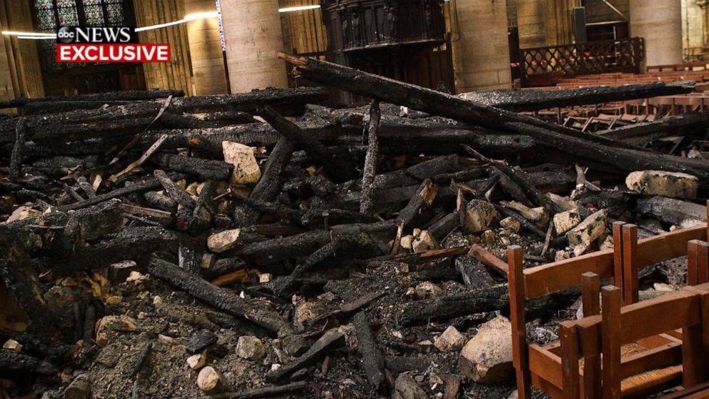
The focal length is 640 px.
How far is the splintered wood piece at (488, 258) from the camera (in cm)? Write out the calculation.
Opposite edges: (469, 247), (508, 270)
True span ≈ 39.3 cm
Span in pixels = sqrt((508 - 469)^2 + (270 - 247)^2) = 45 px
Distance = focal length * true span / span in pixels = 640 * 39.3 / 45 = 558.9 cm
